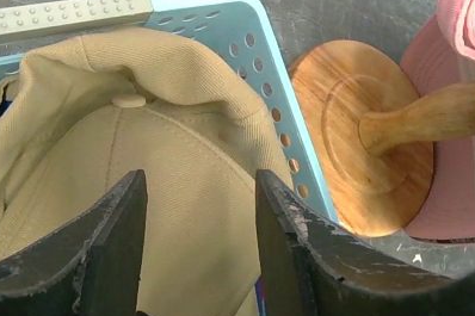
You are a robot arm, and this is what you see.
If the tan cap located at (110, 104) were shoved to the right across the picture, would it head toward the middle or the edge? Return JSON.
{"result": "the middle"}
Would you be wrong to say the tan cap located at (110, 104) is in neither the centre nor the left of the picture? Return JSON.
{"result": "yes"}
